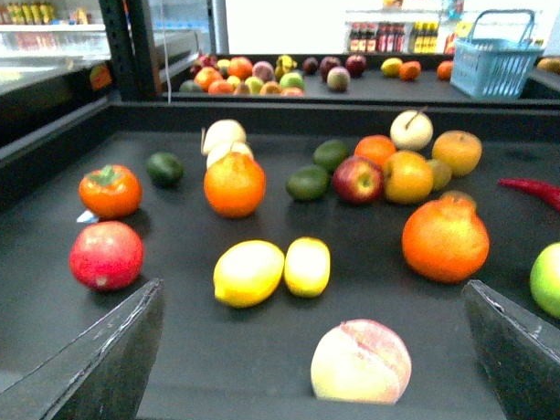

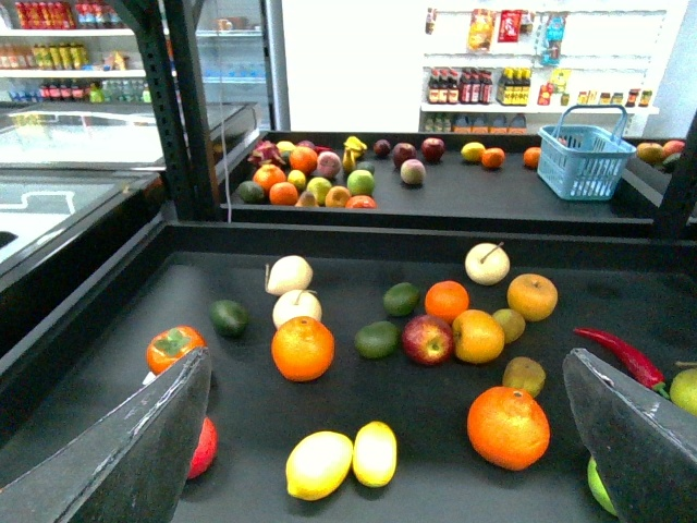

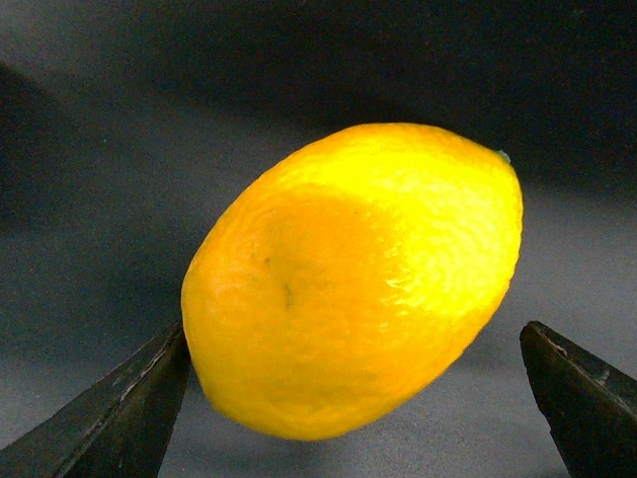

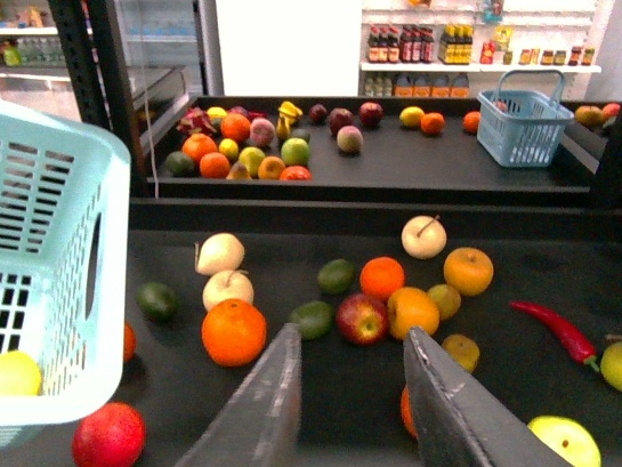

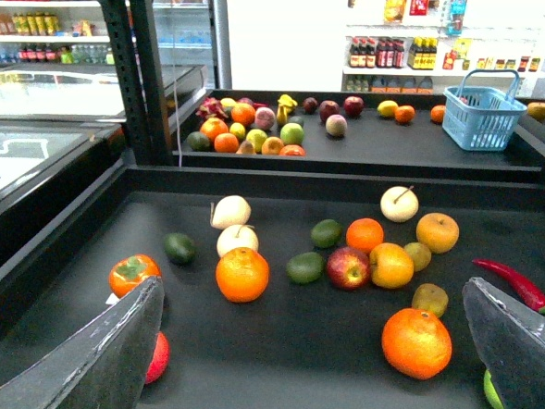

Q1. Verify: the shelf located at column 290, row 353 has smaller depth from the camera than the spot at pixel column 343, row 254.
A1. Yep.

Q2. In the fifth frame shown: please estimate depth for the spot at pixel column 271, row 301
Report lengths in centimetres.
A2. 67.8

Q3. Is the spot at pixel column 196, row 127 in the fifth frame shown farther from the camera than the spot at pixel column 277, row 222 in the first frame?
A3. Yep.

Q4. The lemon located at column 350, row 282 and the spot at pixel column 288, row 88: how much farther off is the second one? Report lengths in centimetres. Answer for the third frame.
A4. 7.0

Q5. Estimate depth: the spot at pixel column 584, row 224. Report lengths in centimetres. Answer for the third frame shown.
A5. 14.0

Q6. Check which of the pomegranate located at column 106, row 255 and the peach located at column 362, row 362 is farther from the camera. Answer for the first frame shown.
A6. pomegranate

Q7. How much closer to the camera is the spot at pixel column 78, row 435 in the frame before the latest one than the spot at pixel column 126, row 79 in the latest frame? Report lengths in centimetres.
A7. 37.4

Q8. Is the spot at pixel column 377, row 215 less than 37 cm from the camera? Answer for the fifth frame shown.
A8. Nope.

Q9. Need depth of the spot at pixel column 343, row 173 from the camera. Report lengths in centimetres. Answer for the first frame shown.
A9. 62.0

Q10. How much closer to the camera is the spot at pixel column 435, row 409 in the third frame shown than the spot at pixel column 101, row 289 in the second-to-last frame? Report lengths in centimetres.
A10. 21.3

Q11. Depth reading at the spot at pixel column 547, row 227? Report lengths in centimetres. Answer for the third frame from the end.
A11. 14.0

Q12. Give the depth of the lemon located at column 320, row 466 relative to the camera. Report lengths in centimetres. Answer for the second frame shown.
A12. 50.6

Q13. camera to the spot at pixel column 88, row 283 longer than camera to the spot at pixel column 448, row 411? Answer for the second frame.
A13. Yep.

